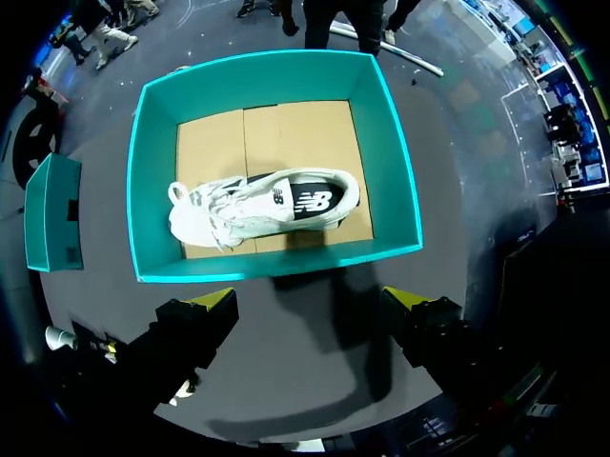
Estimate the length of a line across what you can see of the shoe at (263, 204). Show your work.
True size ≈ 7.4 cm
Edge pixels: (260, 176), (267, 234)
Size in the image = √((267 - 260)² + (234 - 176)²) = 58 px
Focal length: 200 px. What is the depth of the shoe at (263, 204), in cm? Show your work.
Distance = focal length · true size / size in the image = 200 · 7.4 / 58 = 25.5 cm
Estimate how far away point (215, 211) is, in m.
0.251
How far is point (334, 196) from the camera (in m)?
0.300
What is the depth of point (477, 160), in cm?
134.0
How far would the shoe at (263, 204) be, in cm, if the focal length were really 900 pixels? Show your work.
Distance = focal length · true size / size in the image = 900 · 7.4 / 58 = 114.8 cm
